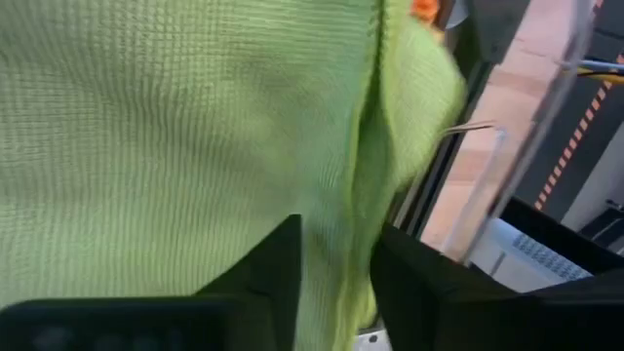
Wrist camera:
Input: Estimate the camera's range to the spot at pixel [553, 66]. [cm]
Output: 26.1 centimetres
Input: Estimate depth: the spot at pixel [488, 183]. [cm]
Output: 29.7 centimetres
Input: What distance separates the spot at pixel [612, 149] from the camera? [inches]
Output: 85.9 inches
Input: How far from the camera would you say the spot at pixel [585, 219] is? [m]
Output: 2.493 metres
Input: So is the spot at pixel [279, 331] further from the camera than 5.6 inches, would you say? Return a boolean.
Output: False
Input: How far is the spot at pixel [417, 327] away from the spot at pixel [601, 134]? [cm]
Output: 274.0 centimetres
